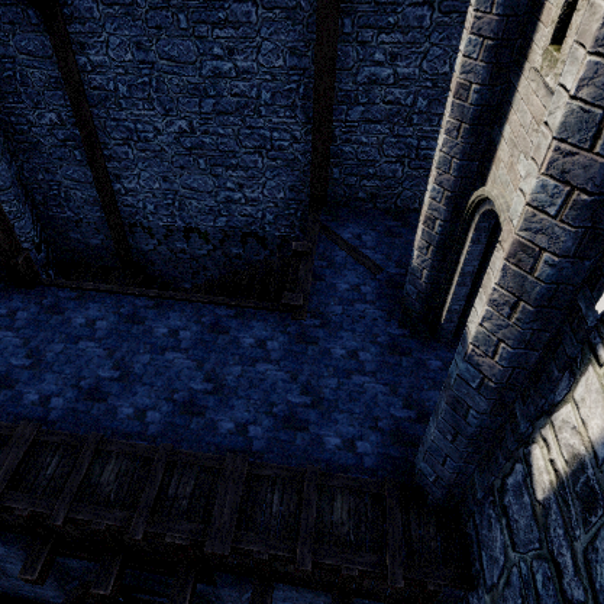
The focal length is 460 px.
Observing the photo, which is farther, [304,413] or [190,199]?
[190,199]

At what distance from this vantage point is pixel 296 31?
7759 mm

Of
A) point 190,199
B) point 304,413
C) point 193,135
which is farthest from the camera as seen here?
point 190,199

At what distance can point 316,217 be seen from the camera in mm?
10002

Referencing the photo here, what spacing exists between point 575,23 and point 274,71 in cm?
605

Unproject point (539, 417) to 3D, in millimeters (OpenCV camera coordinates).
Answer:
(1981, 939, 4190)

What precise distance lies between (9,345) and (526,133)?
26.5ft

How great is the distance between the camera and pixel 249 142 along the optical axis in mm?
9497

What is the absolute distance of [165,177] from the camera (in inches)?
409

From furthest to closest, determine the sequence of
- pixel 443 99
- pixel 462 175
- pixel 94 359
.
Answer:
pixel 443 99
pixel 94 359
pixel 462 175

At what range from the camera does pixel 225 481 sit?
6190mm

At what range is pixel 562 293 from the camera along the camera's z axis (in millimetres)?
3370

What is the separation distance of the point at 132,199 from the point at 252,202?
3041mm

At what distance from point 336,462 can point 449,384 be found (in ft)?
7.68

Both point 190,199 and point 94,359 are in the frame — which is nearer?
point 94,359

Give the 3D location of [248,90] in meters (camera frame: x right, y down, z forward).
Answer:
(-1.07, -4.19, 8.65)

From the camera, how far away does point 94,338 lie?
773 cm

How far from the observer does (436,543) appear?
5909mm

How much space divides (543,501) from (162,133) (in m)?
9.06

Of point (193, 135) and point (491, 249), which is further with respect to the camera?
point (193, 135)

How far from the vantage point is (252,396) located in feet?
23.3

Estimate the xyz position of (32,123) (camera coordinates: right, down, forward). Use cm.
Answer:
(-610, -403, 969)

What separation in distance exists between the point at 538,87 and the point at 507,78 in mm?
927
